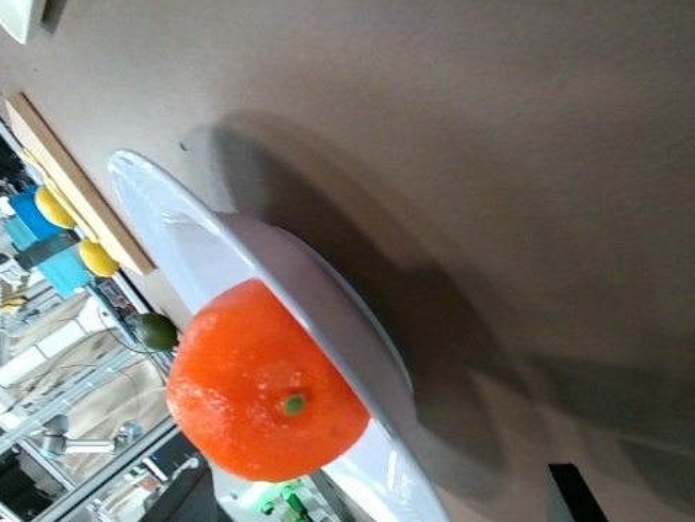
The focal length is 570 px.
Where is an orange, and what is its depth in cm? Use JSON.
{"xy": [259, 397], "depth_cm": 17.4}
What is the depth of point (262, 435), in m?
0.179
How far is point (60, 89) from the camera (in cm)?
41.8
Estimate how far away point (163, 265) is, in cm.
29.9
